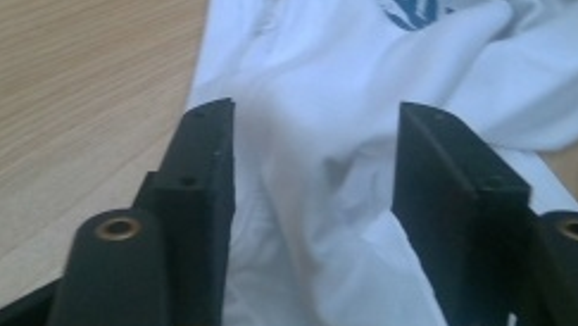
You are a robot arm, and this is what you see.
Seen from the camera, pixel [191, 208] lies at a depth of 7 centimeters.
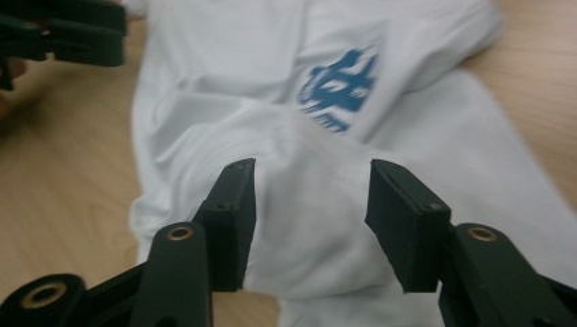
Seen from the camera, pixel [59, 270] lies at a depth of 17 centimeters.
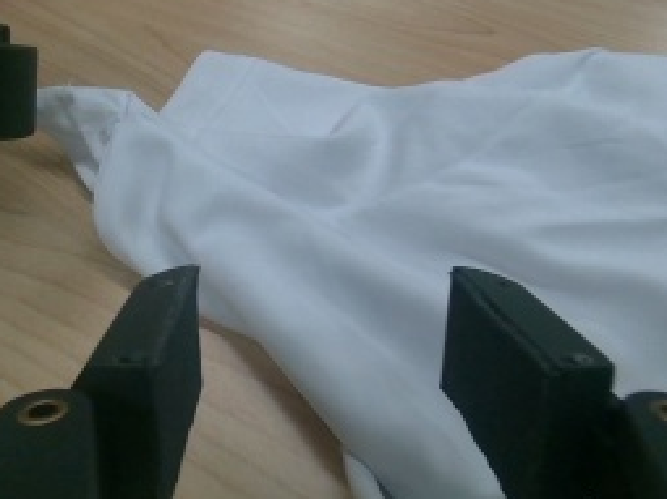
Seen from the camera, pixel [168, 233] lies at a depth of 15 centimeters.
